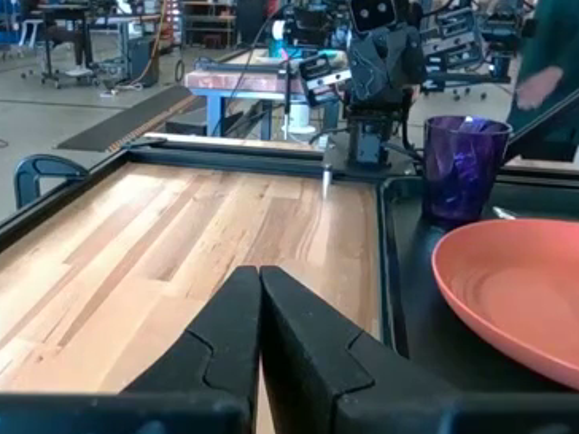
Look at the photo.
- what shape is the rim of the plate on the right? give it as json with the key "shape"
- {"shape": "round"}
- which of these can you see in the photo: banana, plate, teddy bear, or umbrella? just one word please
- plate
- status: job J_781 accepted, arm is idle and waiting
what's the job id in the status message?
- the job id is J_781.
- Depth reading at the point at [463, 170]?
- Somewhere near 61.1 cm.
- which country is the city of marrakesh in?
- it's in morocco
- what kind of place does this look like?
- a workshop or robotics lab
